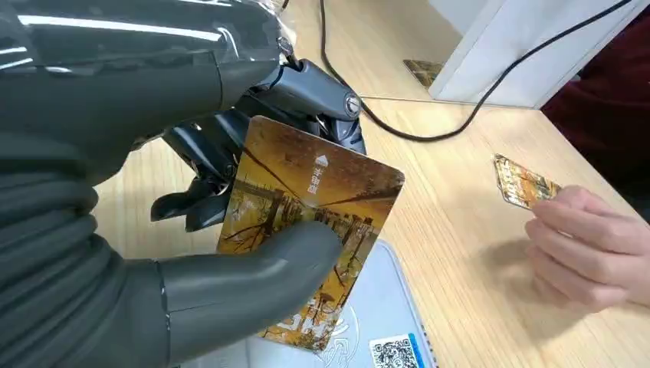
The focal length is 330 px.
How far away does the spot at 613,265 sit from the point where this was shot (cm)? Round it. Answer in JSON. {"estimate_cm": 21}
